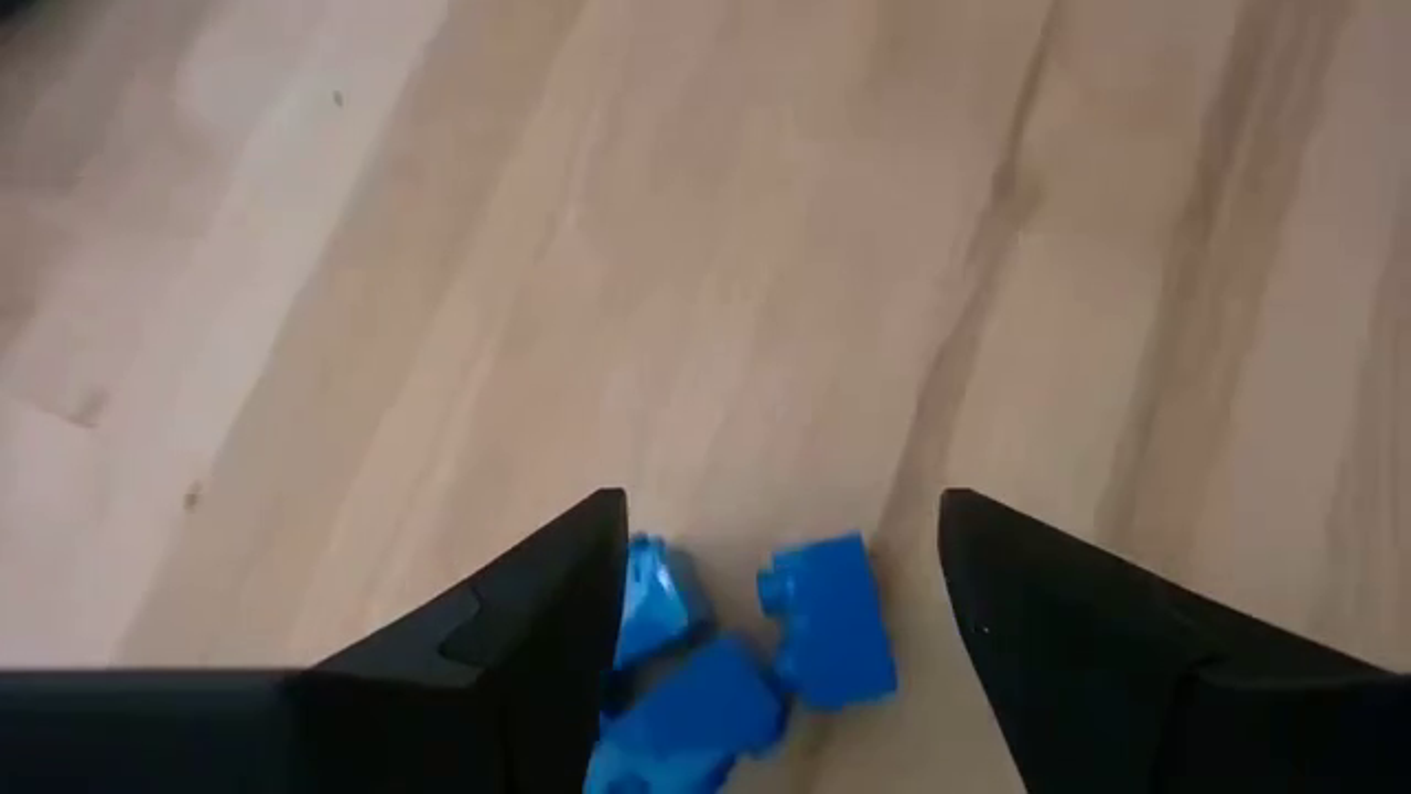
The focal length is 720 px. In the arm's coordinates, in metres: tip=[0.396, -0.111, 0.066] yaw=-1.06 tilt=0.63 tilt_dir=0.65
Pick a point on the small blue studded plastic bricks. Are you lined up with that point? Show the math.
Small blue studded plastic bricks: pixel (827, 618)
Spot straight below the gripper: (782, 551)
Gap right in the picture ≈ 0.009 m
Gap up in the picture ≈ -0.014 m
Picture right, in the arm's axes = (cos(yaw), sin(yaw)) = (cos(-1.06), sin(-1.06)) = (0.489, -0.872)
Picture up, in the arm's axes = (-sin(yaw), cos(yaw)) = (0.872, 0.489)
Move = gap right × picture right + gap up × picture up = 0.009 × (0.489, -0.872) + (-0.014) × (0.872, 0.489) = (-0.008, -0.015) m
Goal = tip + move = (0.396, -0.111) + (-0.008, -0.015) = (0.388, -0.126) m
Length of the move = √((-0.008)² + (-0.015)²) = 0.017 m
Lined up (within 0.02 m)? 0.017 < 0.02, so yes
